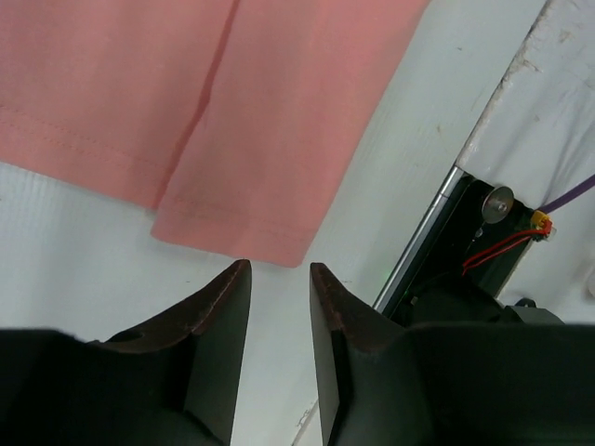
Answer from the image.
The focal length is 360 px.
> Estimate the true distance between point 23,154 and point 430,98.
Looks like 22.2 centimeters.
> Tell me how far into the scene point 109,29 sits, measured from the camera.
The depth is 15.7 centimeters.
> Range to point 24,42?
That's 15.1 centimeters.
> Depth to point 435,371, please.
Estimated at 3.3 centimeters.
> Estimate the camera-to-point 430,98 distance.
I'd say 22.2 centimeters.
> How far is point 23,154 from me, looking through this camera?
Around 16.7 centimeters.
